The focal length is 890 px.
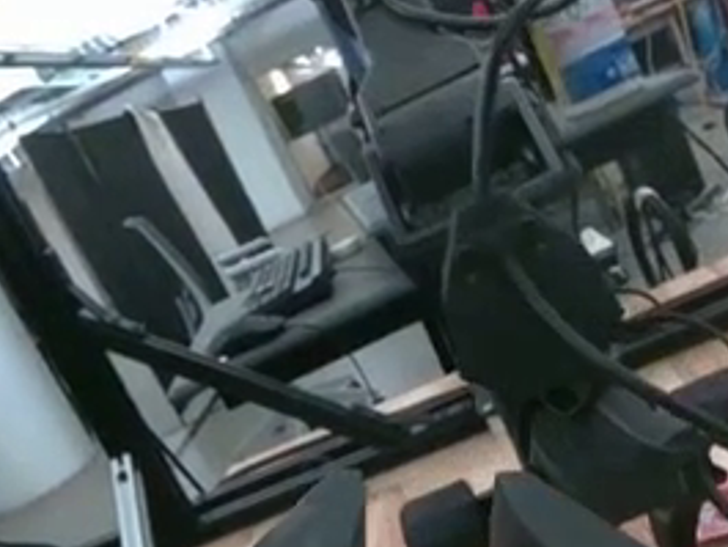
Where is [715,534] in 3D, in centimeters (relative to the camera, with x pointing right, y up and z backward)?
(18.9, -14.1, -47.3)

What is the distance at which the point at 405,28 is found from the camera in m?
0.46

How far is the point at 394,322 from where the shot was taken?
116.1 cm

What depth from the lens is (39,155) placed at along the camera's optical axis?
3.77 m

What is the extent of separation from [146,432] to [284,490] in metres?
0.13

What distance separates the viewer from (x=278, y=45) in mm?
4702

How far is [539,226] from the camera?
328 millimetres

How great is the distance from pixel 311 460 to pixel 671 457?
0.52 meters

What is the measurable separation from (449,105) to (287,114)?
4302 millimetres

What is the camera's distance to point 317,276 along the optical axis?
1.29m

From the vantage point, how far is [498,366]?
0.34 m

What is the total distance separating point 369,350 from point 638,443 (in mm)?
830

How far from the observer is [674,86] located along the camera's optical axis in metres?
1.16

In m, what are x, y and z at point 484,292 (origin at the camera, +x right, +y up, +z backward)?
(0.044, -0.008, -0.331)

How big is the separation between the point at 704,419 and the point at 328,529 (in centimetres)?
31.0

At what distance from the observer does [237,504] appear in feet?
2.65

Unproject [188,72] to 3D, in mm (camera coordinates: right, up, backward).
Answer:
(-908, 1020, -4665)

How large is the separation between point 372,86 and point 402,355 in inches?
30.04
